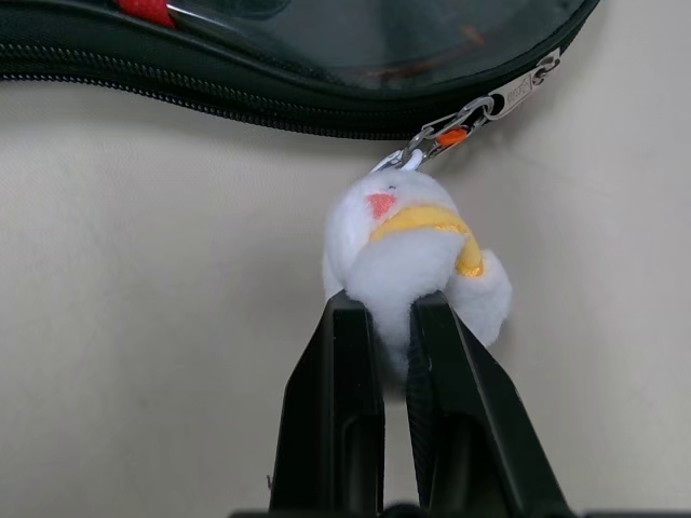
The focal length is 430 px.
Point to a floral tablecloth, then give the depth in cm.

not in this picture

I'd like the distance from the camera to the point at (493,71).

around 11.3 centimetres

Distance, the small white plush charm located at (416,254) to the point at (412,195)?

around 1.9 centimetres

